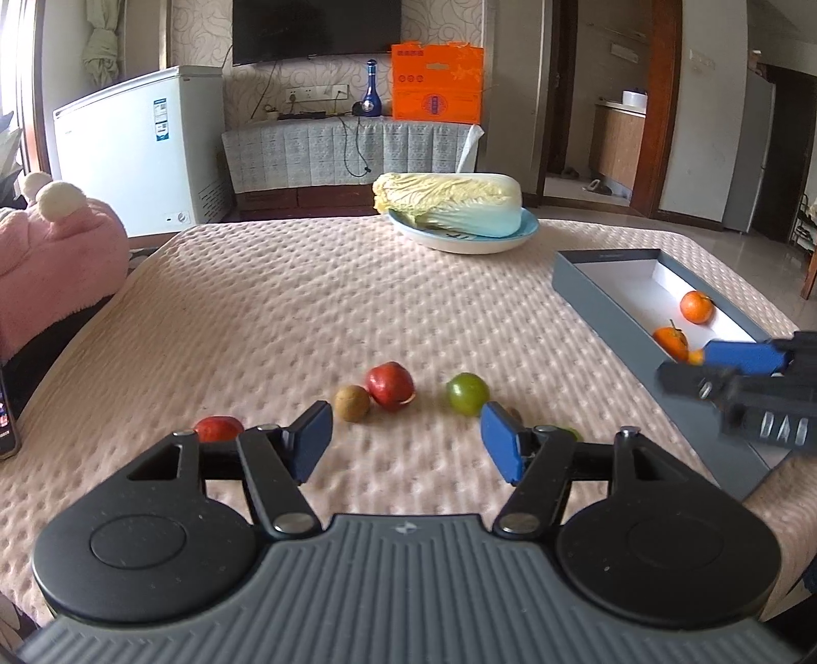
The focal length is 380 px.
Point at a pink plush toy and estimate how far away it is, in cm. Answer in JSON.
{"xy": [86, 243], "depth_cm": 28.6}
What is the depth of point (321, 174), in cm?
169.6
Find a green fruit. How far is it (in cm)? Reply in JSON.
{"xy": [469, 393], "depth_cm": 23.9}
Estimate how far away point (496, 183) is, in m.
0.459
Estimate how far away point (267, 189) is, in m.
1.723
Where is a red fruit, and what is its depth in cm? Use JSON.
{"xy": [389, 383], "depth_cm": 23.9}
